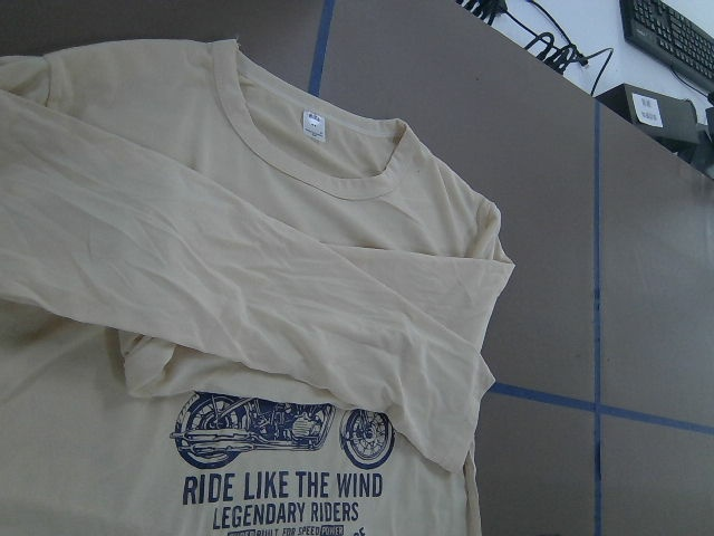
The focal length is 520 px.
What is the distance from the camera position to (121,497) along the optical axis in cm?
30.3

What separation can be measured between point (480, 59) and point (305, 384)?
1.337 ft

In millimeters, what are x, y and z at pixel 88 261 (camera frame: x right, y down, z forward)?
(-162, -6, 313)

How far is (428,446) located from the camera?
0.430 m

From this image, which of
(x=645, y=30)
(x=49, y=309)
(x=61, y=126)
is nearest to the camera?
(x=49, y=309)

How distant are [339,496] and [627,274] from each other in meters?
0.480

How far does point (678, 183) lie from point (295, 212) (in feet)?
2.170

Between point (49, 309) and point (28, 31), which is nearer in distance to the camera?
point (49, 309)

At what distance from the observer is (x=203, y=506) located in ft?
1.073

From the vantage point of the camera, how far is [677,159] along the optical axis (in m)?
0.796

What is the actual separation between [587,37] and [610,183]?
380mm

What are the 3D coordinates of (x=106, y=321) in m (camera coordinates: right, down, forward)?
(-0.147, 0.029, 0.304)

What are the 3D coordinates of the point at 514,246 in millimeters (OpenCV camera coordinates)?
(166, -26, 548)

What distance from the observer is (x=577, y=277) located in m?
0.598

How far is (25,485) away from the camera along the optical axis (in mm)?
279

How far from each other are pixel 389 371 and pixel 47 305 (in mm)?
246

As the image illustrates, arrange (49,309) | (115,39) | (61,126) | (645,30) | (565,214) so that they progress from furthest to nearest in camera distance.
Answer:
(645,30) → (565,214) → (115,39) → (61,126) → (49,309)

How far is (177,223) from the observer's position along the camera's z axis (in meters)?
0.351

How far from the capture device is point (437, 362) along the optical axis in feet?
1.463

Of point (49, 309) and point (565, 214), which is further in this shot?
point (565, 214)

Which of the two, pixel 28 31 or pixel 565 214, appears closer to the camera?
pixel 28 31

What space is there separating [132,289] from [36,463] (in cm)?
10.8

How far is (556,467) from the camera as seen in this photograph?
0.521 metres
